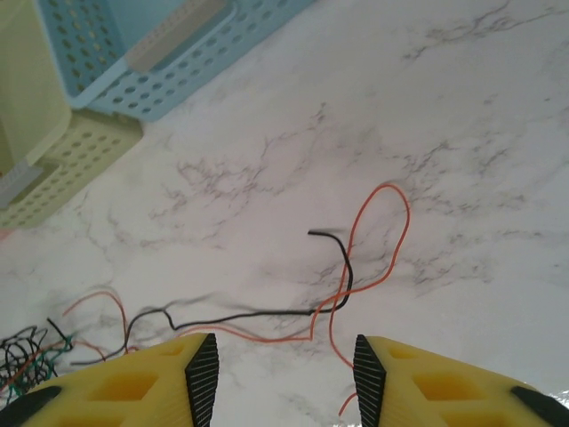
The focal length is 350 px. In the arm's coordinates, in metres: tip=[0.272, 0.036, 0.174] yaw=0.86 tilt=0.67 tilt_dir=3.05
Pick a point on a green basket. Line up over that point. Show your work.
Green basket: pixel (56, 147)
Going straight down, the gripper lands at: (386, 284)
Offset right in the image ≈ -0.247 m
Offset up in the image ≈ 0.104 m
Image right, in the arm's axes = (cos(yaw), sin(yaw)) = (cos(0.86), sin(0.86)) = (0.652, 0.758)
Image up, in the arm's axes = (-sin(yaw), cos(yaw)) = (-0.758, 0.652)
Move = offset right × image right + offset up × image up = -0.247 × (0.652, 0.758) + 0.104 × (-0.758, 0.652) = (-0.240, -0.119) m
Target = tip + move = (0.272, 0.036) + (-0.240, -0.119) = (0.032, -0.083) m
Distance to move = √((-0.240)² + (-0.119)²) = 0.268 m
Already lined up (within 0.02 m)? 0.268 ≥ 0.02, so no
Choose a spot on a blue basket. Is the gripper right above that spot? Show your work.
Blue basket: pixel (131, 57)
Going straight down, the gripper lands at: (386, 284)
Offset right in the image ≈ -0.152 m
Offset up in the image ≈ 0.153 m
Image right, in the arm's axes = (cos(yaw), sin(yaw)) = (cos(0.86), sin(0.86)) = (0.652, 0.758)
Image up, in the arm's axes = (-sin(yaw), cos(yaw)) = (-0.758, 0.652)
Move = offset right × image right + offset up × image up = -0.152 × (0.652, 0.758) + 0.153 × (-0.758, 0.652) = (-0.215, -0.015) m
Target = tip + move = (0.272, 0.036) + (-0.215, -0.015) = (0.057, 0.021) m
Distance to move = √((-0.215)² + (-0.015)²) = 0.216 m
Lined up (within 0.02 m)? 0.216 ≥ 0.02, so no
